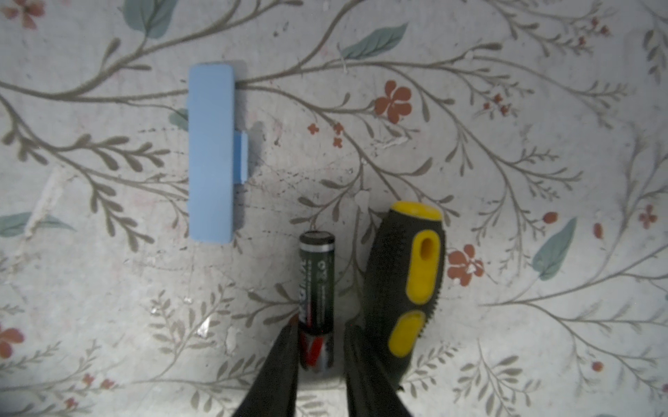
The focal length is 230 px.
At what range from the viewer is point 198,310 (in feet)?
0.302

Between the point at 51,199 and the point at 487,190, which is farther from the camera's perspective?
the point at 487,190

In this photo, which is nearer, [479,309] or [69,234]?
[69,234]

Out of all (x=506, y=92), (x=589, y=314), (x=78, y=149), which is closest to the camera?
(x=78, y=149)

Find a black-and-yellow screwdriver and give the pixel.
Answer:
(408, 288)

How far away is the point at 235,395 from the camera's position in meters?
0.098

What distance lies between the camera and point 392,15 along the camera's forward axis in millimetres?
94

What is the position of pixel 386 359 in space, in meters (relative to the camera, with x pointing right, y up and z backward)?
(0.022, -0.052, -0.084)

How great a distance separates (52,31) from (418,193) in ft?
0.462

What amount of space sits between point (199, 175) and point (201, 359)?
6.9 cm

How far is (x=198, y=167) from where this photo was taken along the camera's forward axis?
0.084 meters

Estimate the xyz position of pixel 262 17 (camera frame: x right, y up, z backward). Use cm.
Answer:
(-2.2, 6.4, -8.6)

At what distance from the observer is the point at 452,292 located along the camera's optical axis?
0.111m

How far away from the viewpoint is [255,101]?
0.290 feet

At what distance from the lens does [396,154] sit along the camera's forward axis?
100 mm

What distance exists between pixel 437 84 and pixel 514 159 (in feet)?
0.166

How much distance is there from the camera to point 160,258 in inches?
3.46

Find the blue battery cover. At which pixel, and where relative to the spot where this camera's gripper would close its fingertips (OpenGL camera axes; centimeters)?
(211, 152), offset (-4.0, 6.8, 1.2)
